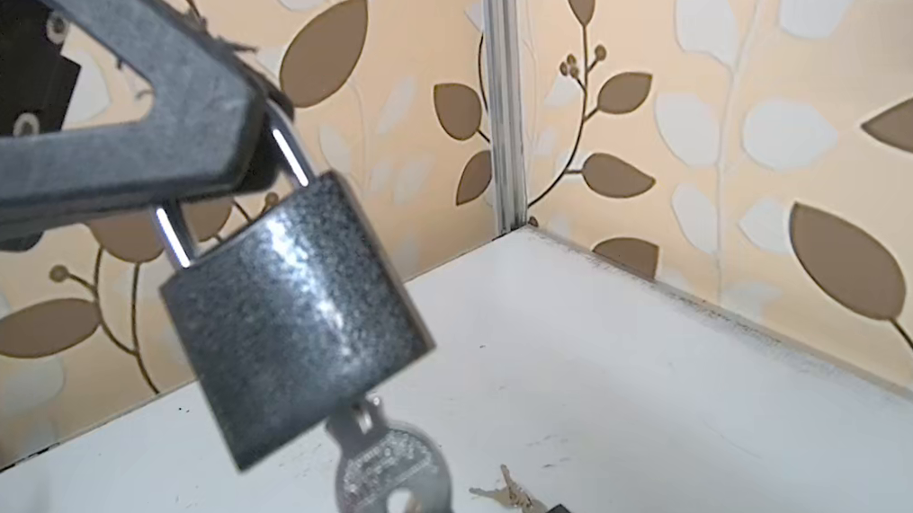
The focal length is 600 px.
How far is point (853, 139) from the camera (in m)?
0.52
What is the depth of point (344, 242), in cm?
8.5
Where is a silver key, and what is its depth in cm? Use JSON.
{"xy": [388, 461], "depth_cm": 8.6}
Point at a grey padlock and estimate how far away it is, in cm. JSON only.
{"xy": [291, 311], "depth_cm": 8.4}
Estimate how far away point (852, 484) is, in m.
0.44
